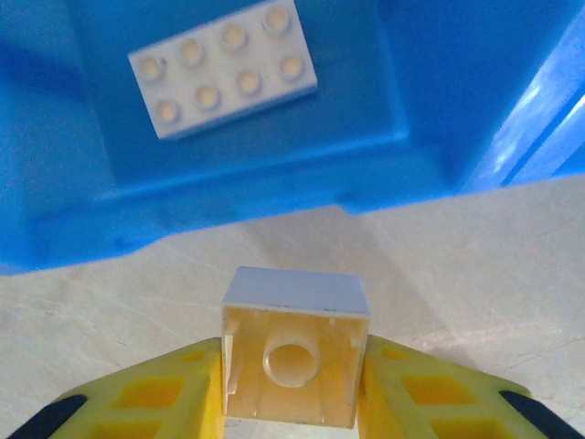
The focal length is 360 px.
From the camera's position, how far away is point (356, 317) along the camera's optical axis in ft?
0.258

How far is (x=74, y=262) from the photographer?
0.368 feet

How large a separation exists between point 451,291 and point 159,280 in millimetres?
135

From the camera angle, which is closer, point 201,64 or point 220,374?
point 220,374

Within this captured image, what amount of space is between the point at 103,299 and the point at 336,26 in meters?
0.162

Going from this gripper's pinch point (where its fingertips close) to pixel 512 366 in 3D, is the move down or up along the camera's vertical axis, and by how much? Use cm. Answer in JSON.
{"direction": "down", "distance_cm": 3.3}

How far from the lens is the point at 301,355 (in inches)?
3.23

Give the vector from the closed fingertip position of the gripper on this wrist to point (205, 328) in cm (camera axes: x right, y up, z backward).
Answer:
(-4.1, -1.7, -8.1)

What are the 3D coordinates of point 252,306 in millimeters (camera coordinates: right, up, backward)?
(-8, -19, -79)

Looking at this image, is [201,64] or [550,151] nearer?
[550,151]

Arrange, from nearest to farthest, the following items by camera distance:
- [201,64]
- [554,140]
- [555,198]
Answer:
[554,140] < [201,64] < [555,198]

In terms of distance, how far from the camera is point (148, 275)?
0.171 meters

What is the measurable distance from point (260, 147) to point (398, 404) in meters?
0.115

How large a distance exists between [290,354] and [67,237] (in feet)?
0.257

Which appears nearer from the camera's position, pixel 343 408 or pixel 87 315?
pixel 343 408

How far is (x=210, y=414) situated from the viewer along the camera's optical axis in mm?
74

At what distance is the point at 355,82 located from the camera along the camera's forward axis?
0.471 ft

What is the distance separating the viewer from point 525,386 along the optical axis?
168 mm

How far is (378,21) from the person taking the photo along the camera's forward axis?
0.453 feet

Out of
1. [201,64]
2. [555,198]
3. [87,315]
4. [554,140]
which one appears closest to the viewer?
[554,140]

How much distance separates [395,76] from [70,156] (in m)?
0.128

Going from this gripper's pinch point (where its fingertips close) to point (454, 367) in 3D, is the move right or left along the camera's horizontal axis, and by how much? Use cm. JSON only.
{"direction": "right", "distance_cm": 3.3}

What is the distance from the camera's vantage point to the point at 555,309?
0.160 meters

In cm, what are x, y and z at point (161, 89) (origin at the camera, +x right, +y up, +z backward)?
(-4.6, 4.8, -13.2)

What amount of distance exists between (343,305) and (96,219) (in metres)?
0.078

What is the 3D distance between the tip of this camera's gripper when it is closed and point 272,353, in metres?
0.012

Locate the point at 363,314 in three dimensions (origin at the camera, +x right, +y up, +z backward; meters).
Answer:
(0.017, -0.021, -0.079)
